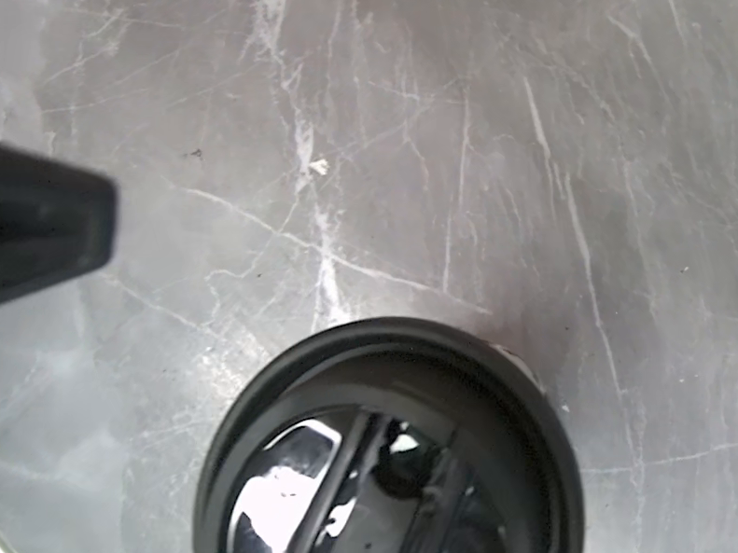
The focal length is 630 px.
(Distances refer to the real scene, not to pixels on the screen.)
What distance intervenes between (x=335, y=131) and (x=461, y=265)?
0.075m

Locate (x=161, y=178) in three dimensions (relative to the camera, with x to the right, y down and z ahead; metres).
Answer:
(-0.081, -0.039, 0.299)

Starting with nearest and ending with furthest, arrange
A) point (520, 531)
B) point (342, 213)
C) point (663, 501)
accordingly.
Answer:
point (520, 531)
point (663, 501)
point (342, 213)

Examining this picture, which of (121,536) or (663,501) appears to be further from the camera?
(121,536)

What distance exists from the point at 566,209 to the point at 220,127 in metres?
0.149

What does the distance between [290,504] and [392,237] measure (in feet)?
0.451

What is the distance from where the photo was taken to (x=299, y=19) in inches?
11.02

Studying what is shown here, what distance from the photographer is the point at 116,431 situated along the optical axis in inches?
11.92

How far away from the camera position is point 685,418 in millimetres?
223

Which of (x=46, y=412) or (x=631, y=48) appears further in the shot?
(x=46, y=412)

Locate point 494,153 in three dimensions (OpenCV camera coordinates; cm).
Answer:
(5.1, -4.7, 25.1)

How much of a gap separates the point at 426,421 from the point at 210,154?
19.4 cm

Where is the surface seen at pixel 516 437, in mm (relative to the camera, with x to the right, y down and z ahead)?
(32, 33, 135)

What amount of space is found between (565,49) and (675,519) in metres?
0.180

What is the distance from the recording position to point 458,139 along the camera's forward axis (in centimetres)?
25.6

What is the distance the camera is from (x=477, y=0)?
25.4 centimetres

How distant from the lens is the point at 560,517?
134mm

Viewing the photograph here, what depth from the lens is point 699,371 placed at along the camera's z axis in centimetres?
22.1

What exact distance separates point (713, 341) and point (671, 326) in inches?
0.68

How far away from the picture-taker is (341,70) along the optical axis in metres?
0.273

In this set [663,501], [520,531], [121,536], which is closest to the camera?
[520,531]

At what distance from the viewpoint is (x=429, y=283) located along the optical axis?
10.18 inches

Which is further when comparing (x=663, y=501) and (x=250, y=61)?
(x=250, y=61)
